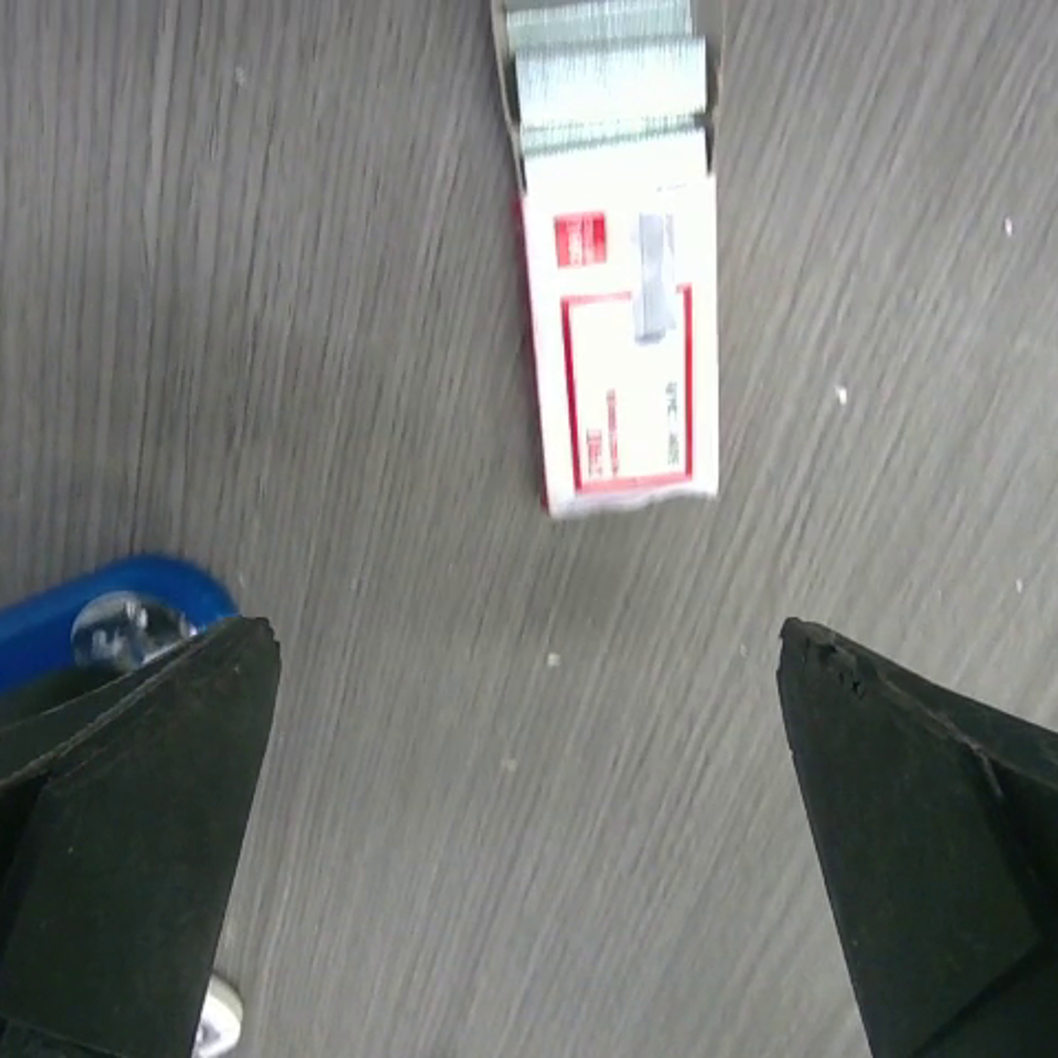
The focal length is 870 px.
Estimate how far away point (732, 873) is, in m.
0.259
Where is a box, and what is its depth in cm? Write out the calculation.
Location: (609, 82)
Edges: (525, 258), (715, 258)
Size in pixels = 715 − 525 = 190 px
Physical size ≈ 3.8 cm
Distance = focal length × physical size ÷ size in pixels = 870 × 3.8 ÷ 190 = 17.4 cm
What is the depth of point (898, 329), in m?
0.195
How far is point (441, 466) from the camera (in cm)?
19.7
